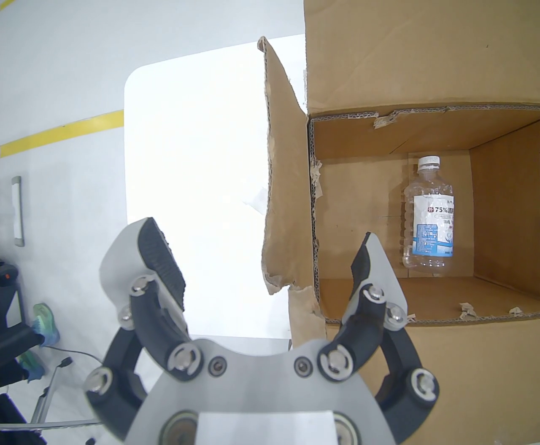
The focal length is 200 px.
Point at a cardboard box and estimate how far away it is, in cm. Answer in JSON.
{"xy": [403, 81], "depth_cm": 19.5}
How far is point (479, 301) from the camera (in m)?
0.235
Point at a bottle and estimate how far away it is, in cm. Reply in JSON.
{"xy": [428, 246], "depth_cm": 29.1}
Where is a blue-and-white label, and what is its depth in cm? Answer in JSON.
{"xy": [433, 210], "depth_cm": 29.0}
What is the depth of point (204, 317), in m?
0.415
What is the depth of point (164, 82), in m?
0.419
